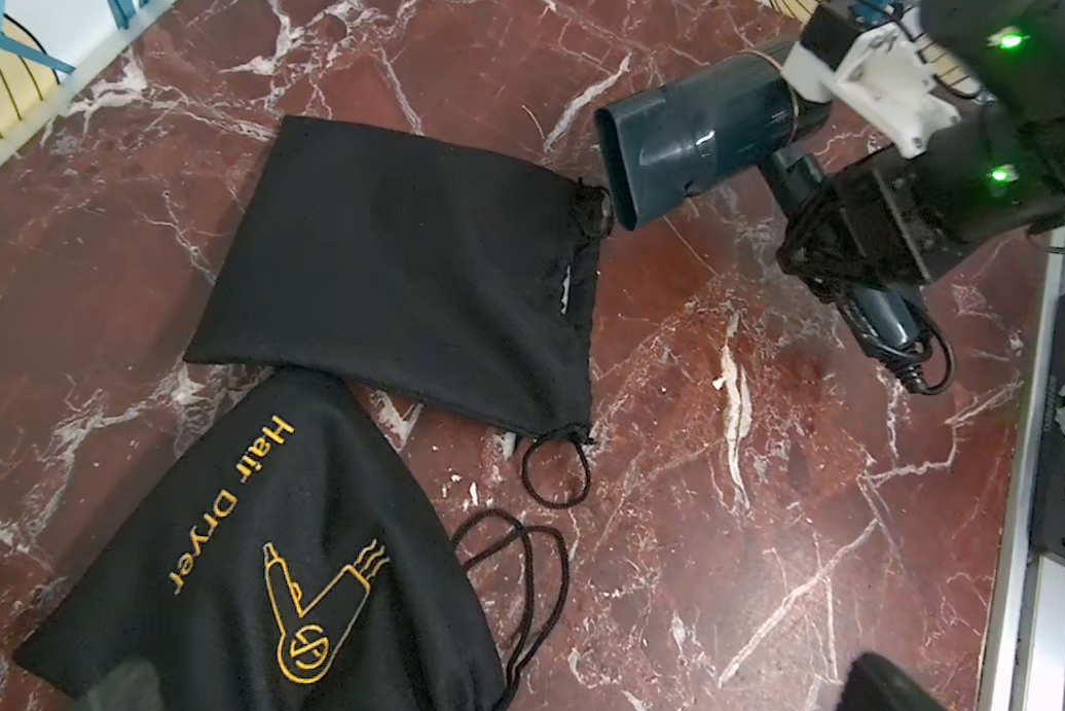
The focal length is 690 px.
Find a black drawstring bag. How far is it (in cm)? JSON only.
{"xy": [409, 273], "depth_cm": 45.5}
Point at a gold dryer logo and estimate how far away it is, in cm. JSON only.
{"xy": [313, 628], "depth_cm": 33.3}
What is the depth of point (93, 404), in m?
0.424
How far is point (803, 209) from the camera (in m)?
0.425
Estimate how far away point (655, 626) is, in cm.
40.3
